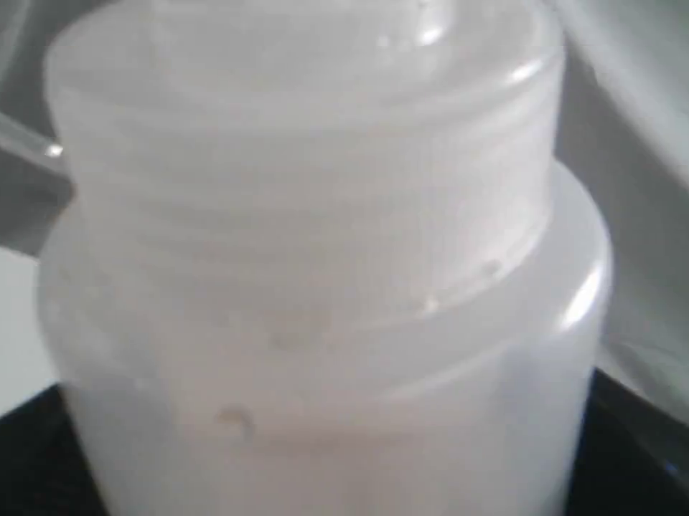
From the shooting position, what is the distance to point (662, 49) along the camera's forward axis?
0.882 metres

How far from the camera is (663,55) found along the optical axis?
2.904ft

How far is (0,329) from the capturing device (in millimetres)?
574

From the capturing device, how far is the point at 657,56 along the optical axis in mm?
884

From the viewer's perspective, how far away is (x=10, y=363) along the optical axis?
1.770ft
